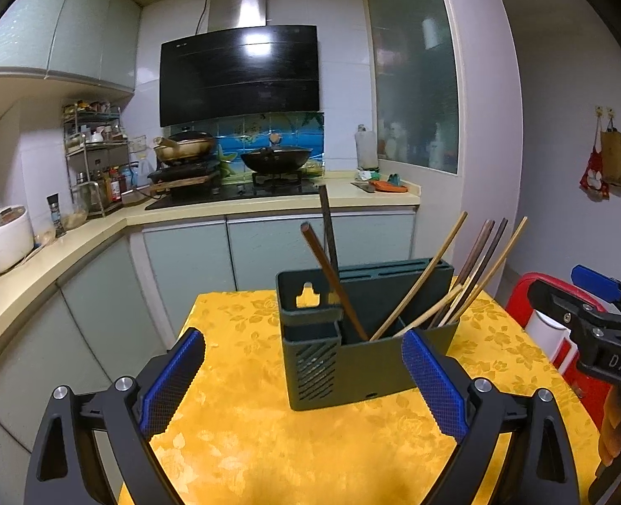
Of the pair point (x=268, y=404) and point (x=237, y=344), the one farther out is point (x=237, y=344).
Of the pair point (x=114, y=223) and point (x=371, y=84), the one farther out is point (x=371, y=84).
Of the pair point (x=244, y=295) and point (x=194, y=92), the one farther out is point (x=194, y=92).
The camera's distance to point (x=181, y=385) comes out to 79 mm.
Straight-line distance, point (x=244, y=295) to point (x=371, y=84): 1382 mm.
